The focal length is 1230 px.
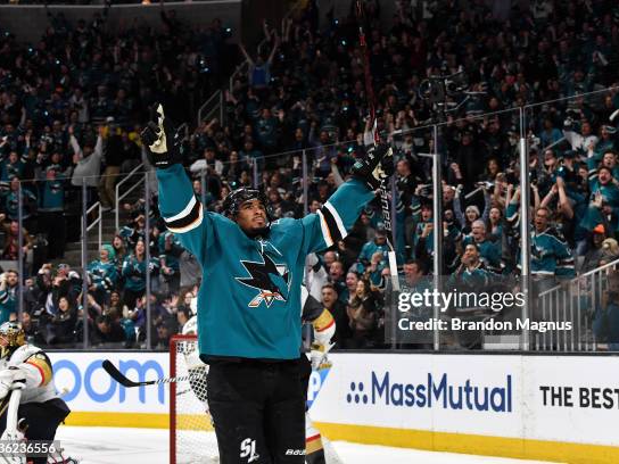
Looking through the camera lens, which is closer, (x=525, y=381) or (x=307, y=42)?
(x=525, y=381)

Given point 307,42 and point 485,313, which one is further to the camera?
point 307,42

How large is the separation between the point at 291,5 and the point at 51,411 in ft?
45.6

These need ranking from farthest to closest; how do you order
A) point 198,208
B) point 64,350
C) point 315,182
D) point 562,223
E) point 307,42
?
point 307,42, point 64,350, point 315,182, point 562,223, point 198,208

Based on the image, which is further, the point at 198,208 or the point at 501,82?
the point at 501,82

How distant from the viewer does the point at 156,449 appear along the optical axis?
987cm

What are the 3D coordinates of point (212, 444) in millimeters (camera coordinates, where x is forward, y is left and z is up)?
(8179, 647, -1411)

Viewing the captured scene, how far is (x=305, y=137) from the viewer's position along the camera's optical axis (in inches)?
555

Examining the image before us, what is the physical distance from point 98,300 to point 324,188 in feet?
9.90

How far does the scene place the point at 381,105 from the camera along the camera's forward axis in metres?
14.8

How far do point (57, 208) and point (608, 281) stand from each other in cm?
627

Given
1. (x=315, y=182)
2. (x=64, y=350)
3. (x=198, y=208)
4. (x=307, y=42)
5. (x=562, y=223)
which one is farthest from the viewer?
(x=307, y=42)

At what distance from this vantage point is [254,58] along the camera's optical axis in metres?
19.9

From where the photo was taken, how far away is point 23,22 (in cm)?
2140

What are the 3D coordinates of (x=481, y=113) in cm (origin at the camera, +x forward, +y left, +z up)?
(1247, -175, 121)

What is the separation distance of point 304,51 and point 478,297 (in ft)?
28.8

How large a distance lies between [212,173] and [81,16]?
11.1 meters

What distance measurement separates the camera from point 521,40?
1481 cm

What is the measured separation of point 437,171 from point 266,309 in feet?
16.5

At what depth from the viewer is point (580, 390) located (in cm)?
823

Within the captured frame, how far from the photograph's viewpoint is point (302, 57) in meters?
17.1

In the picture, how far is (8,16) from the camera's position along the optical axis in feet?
70.0

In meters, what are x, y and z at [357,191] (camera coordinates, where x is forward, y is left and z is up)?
(4.81, -0.19, 0.16)
